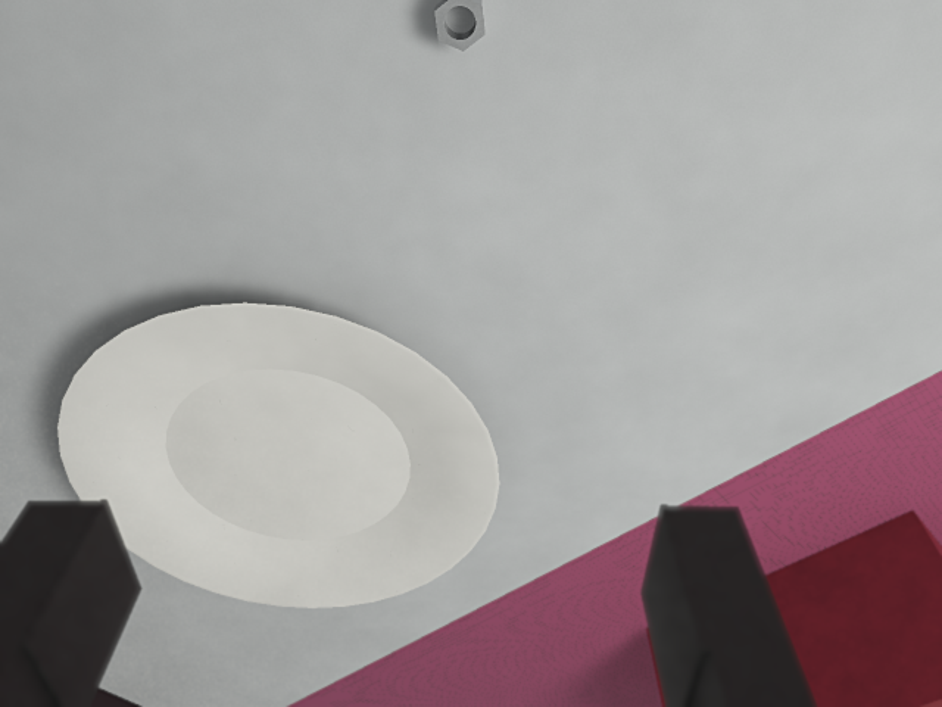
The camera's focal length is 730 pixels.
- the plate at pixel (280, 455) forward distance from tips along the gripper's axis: 27.4 centimeters
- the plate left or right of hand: left
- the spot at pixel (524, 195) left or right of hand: right
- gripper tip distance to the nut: 26.0 centimeters
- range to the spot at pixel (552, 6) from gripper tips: 27.1 centimeters
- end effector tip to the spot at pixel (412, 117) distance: 27.1 centimeters
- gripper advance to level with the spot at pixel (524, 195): 27.0 centimeters
